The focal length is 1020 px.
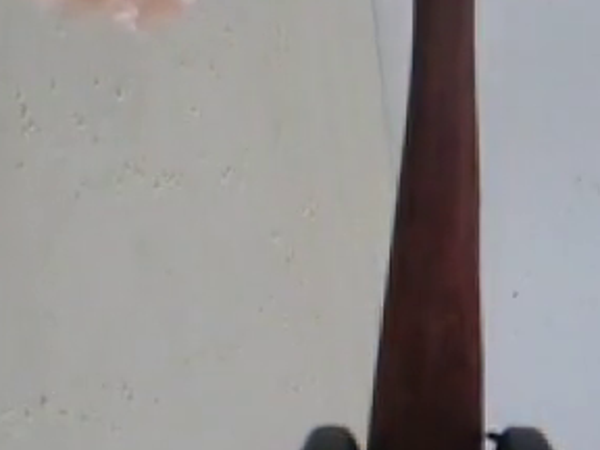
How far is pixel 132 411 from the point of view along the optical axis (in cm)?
40.8

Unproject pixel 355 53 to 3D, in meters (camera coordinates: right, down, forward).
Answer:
(0.029, -0.090, 0.540)

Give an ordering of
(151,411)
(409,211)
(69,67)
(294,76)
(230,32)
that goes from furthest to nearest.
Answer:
(294,76) → (230,32) → (151,411) → (69,67) → (409,211)

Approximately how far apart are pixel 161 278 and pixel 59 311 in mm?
52

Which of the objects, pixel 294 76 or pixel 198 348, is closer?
pixel 198 348

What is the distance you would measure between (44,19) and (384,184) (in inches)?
9.39

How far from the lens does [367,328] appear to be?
0.550m

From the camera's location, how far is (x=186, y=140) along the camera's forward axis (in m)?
0.433

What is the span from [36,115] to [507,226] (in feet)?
0.867

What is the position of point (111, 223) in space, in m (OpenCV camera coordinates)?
(-0.070, 0.000, 0.400)

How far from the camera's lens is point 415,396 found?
106 millimetres

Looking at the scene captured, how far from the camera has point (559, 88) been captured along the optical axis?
503mm

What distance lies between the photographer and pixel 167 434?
42.4 centimetres

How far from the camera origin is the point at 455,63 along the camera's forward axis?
11.6 cm

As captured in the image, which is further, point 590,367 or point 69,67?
point 590,367

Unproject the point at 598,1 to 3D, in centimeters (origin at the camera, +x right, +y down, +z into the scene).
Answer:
(14.3, -10.8, 48.1)

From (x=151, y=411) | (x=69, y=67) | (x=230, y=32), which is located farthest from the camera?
(x=230, y=32)

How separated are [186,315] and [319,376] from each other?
103 mm

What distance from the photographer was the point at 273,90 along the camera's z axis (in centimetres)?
48.2

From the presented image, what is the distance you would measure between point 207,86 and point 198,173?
0.038 meters

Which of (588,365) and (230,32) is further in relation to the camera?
(588,365)

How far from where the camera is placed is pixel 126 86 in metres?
0.406

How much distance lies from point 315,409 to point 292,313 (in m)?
0.052
